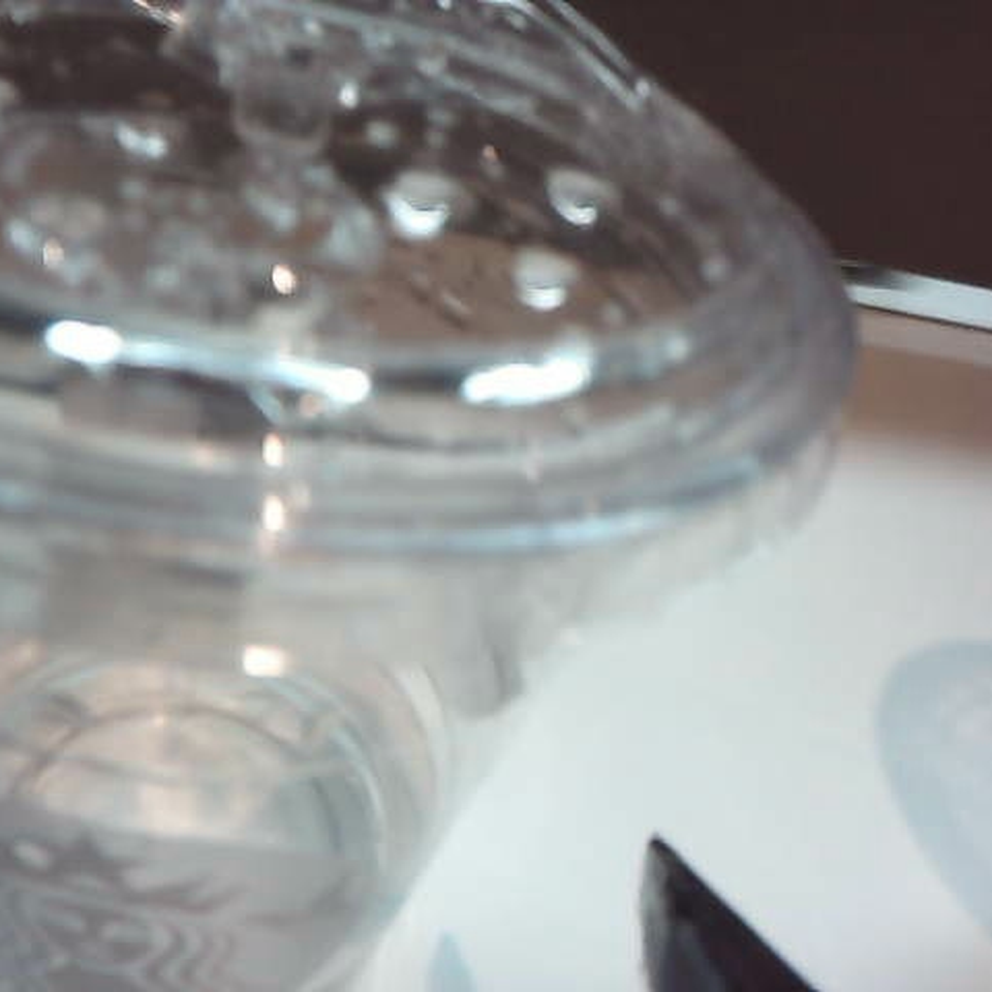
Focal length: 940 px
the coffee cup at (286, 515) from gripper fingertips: 135 mm
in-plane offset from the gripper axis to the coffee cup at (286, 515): left 10 mm, then down 33 mm
